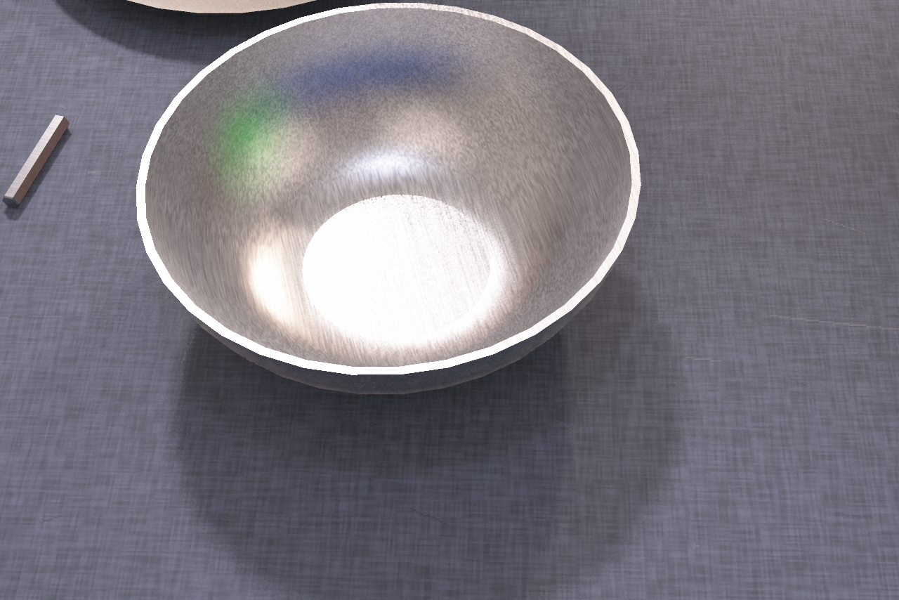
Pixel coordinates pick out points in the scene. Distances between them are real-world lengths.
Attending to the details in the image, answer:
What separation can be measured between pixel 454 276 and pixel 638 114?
0.11 meters

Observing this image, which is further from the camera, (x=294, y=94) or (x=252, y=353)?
(x=294, y=94)

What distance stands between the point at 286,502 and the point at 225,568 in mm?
30

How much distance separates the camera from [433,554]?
0.49 metres

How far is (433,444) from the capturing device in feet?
1.70

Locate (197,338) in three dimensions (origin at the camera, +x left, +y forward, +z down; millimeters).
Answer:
(91, 550, 14)

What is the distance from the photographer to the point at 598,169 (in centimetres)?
54.8

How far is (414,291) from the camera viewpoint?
1.820ft

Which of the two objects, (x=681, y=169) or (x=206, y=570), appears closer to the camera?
(x=206, y=570)

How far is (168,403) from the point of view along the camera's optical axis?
532 millimetres

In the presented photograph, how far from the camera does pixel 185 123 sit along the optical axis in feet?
1.81

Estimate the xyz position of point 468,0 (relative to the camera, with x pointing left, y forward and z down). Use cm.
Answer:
(-0.8, 65.8, -12.9)

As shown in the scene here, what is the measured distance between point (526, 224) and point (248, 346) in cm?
13.5

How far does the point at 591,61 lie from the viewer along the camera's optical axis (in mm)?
632

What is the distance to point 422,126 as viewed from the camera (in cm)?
59.0

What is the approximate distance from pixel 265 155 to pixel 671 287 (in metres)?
0.16

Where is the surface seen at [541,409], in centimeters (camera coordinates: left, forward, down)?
(-3.2, 52.6, 3.8)

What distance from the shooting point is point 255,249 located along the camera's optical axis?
56.3 cm

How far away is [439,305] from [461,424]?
4.9 cm

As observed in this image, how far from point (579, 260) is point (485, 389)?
0.06m
